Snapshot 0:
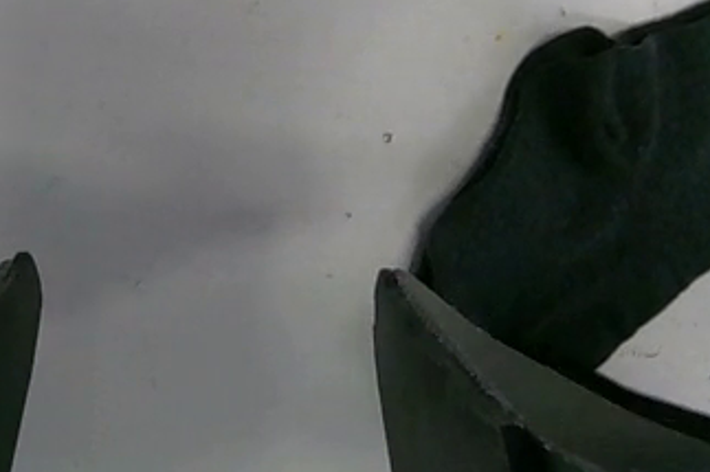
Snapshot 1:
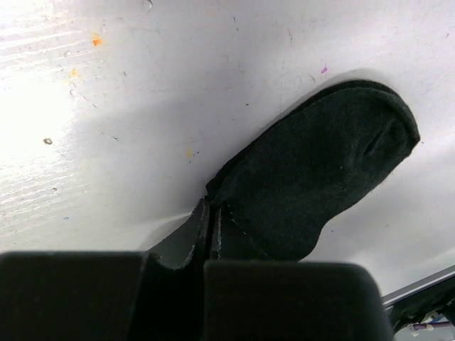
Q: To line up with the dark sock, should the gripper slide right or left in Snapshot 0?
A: right
